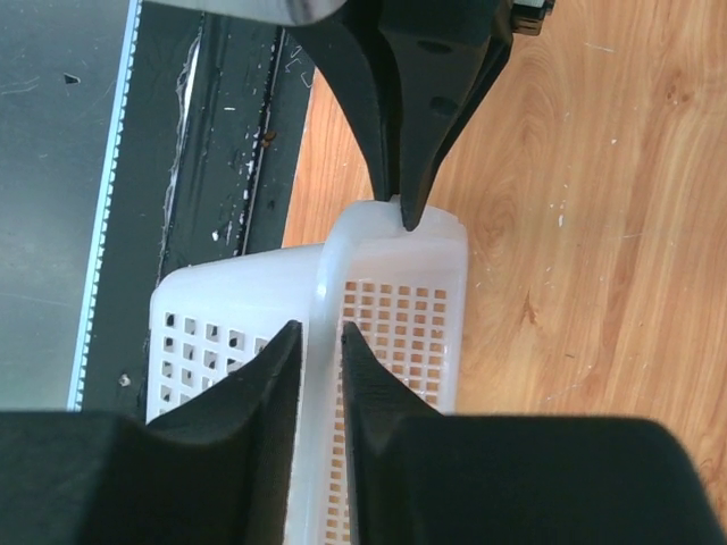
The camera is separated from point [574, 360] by 387mm.
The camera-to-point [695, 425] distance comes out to 383mm.
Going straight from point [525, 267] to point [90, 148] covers 372mm.
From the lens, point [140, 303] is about 407mm away.
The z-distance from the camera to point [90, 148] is 402mm.
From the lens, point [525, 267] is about 386mm away.
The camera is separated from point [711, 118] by 369mm.
